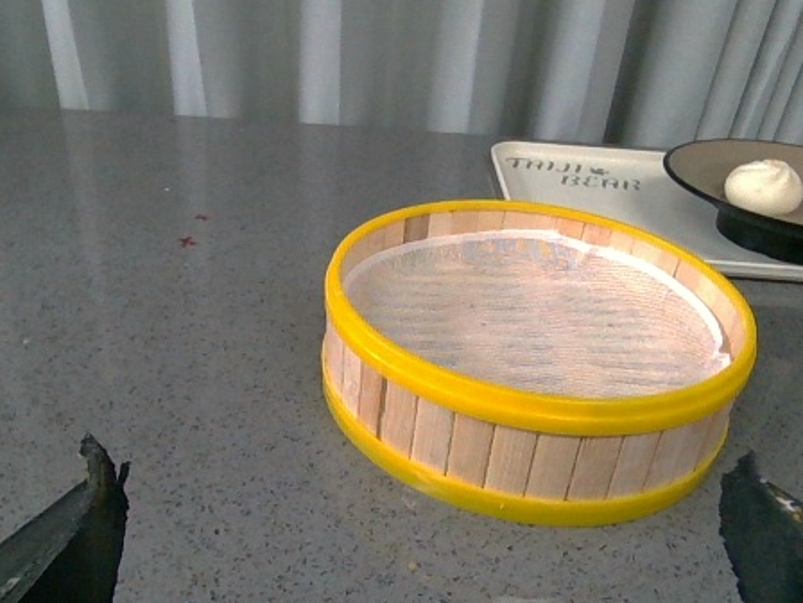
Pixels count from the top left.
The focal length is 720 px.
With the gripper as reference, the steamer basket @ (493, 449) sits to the right.
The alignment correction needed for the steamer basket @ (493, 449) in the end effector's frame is 5.1 cm to the right and 11.9 cm down.
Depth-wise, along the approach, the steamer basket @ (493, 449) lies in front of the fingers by 16.0 cm.
